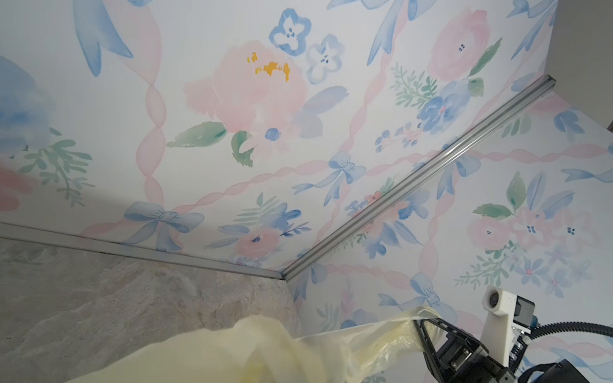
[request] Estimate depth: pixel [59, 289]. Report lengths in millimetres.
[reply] 410 millimetres
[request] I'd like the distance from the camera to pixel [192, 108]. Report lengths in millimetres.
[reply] 427 millimetres
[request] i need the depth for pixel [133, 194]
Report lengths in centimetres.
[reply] 49 centimetres
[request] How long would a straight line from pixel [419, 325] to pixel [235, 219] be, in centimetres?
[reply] 45 centimetres
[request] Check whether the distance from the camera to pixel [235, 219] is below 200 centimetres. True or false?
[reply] true
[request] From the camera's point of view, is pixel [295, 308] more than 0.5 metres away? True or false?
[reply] true
